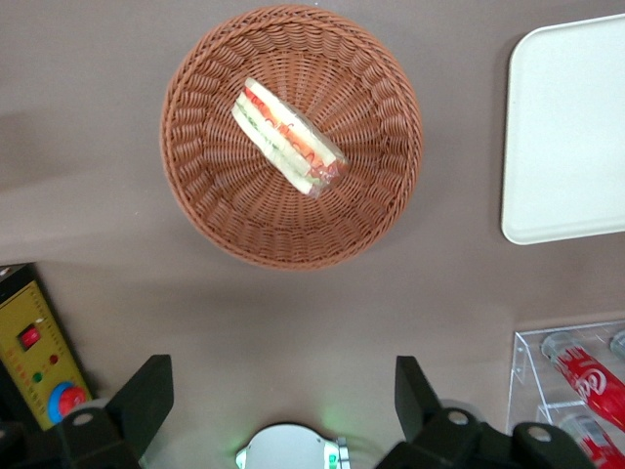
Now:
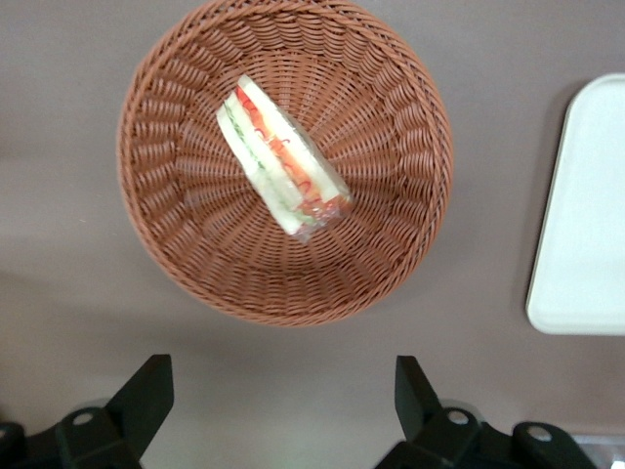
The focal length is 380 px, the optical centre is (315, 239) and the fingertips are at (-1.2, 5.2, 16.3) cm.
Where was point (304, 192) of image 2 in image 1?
[311, 161]
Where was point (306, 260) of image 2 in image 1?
[318, 216]
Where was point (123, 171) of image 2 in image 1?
[168, 168]
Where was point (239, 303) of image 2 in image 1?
[272, 257]
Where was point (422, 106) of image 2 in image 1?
[390, 80]
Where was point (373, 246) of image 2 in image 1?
[370, 196]
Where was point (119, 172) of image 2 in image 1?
[165, 169]
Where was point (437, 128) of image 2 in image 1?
[405, 95]
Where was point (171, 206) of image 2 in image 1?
[206, 189]
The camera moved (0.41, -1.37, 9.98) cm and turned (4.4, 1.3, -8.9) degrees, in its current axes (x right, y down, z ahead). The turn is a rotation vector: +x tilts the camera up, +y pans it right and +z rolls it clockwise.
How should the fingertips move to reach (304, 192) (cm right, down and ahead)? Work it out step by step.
Same point in image 1: (311, 161)
Lens distortion: small
Without the rotation = (311, 161) rotated by (-4.4, -1.3, 8.9) degrees = (312, 191)
Shift in x = 312 - 304 = 8 px, too small to triangulate
Estimated depth ≈ 26.3 cm
Right of the camera = (x - centre x) * depth / focal length = (304 - 315) * 26.3 / 380 = -0.8 cm
Down from the camera = (y - centre y) * depth / focal length = (192 - 239) * 26.3 / 380 = -3.3 cm
From the fingertips = (right, down, depth) - fingertips = (-0.8, -3.3, 26.3) - (-1.2, 5.2, 16.3) = (0.4, -8.5, 10.0) cm
Between the fingers? no
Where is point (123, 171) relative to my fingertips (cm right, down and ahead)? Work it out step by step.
Same point in image 1: (168, 168)
Lens distortion: small
Without the rotation = (168, 168) rotated by (-4.4, -1.3, 8.9) degrees = (171, 175)
Shift in x = 171 - 123 = 48 px
Pixels from centre = 171 - 315 = -144 px
Depth = (focal length * move right - pixels from centre * move ahead) / shift = (380 * 0.41 - (-144) * 9.98) / 48 = (155.8 - (-1437.12)) / 48 = 1592.92 / 48 = 33.2 cm
Right of the camera = (x - centre x) * depth / focal length = (123 - 315) * 33.2 / 380 = -16.8 cm
Down from the camera = (y - centre y) * depth / focal length = (171 - 239) * 33.2 / 380 = -5.9 cm
From the fingertips = (right, down, depth) - fingertips = (-16.8, -5.9, 33.2) - (-1.2, 5.2, 16.3) = (-15.6, -11.1, 16.9) cm
Between the fingers? no
